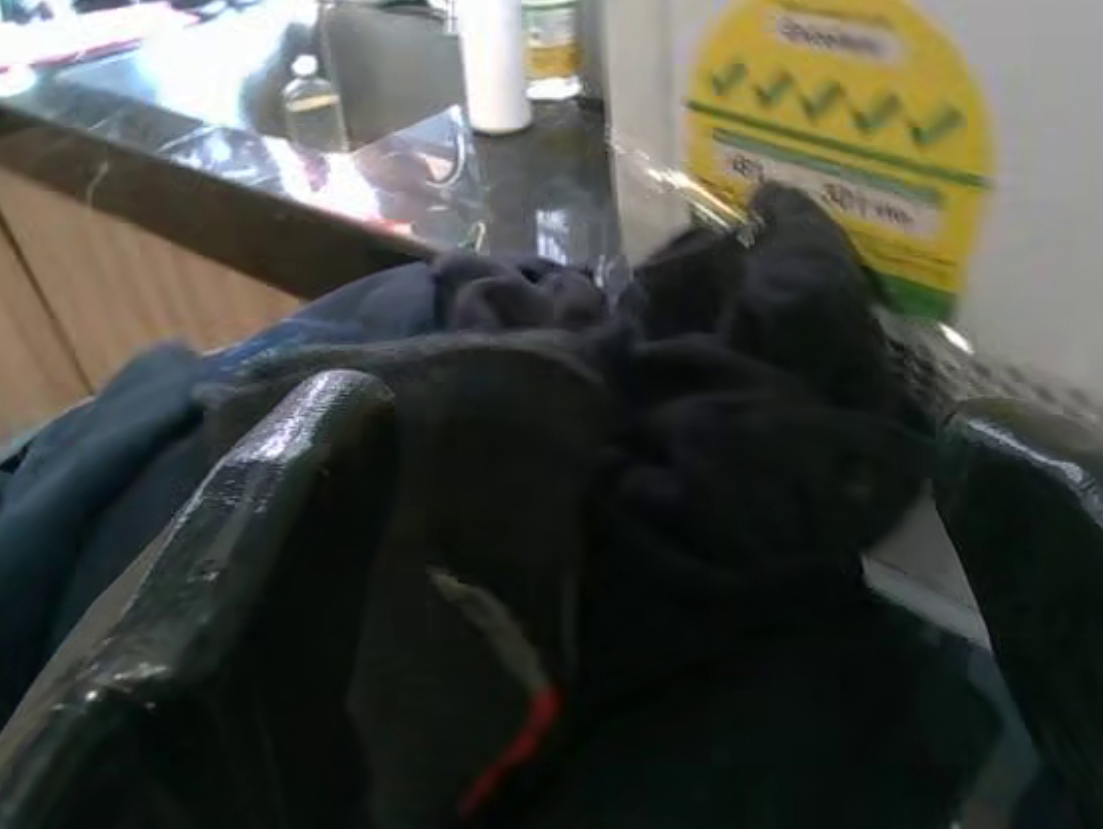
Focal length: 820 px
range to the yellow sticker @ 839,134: 20.1 centimeters
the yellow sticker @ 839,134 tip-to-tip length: 8.3 centimeters
